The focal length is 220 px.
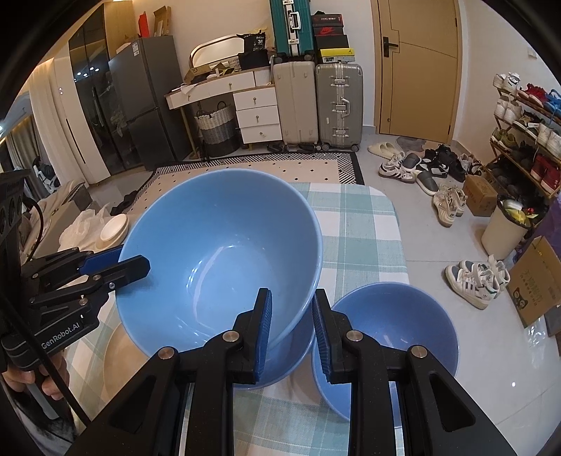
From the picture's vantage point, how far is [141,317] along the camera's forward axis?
152 millimetres

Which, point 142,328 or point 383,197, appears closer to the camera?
point 142,328

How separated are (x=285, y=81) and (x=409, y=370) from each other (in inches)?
77.46

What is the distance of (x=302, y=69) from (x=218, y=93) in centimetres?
79.1

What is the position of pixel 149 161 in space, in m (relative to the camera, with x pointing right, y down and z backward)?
(-1.768, -1.004, -2.132)

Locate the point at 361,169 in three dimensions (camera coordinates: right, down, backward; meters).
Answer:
(0.572, -0.583, -1.608)

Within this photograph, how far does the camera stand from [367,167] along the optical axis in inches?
63.90

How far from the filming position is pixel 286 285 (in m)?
0.19

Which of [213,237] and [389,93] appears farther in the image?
[389,93]

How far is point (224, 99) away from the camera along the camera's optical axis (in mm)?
1943

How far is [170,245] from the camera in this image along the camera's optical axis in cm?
20.8

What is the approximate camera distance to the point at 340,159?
174.9cm

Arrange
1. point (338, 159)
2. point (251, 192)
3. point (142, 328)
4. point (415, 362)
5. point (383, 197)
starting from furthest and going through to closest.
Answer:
point (338, 159) > point (383, 197) > point (251, 192) > point (142, 328) > point (415, 362)

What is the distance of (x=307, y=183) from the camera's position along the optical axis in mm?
628

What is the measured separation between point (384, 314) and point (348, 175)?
1461mm

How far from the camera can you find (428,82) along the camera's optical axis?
4.990ft

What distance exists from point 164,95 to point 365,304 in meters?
2.48

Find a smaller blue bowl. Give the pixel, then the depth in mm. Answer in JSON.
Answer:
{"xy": [396, 336], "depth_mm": 276}
